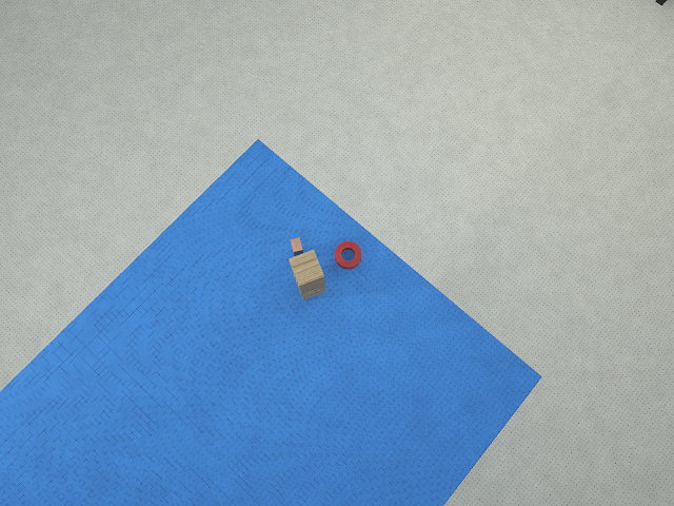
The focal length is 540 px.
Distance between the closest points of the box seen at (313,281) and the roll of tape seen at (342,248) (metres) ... 0.05
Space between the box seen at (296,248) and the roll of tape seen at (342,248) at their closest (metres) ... 0.07
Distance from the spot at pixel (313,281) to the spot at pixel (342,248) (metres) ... 0.18
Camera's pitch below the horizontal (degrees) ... 75
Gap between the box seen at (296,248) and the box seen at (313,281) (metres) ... 0.03
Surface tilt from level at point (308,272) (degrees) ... 0
